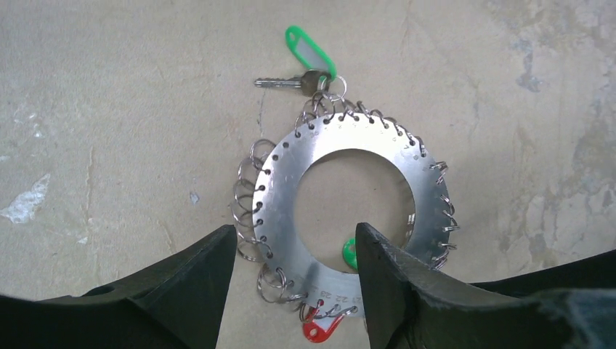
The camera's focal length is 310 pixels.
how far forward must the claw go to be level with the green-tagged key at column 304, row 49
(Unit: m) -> 0.147
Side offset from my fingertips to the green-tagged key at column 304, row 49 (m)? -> right by 0.002
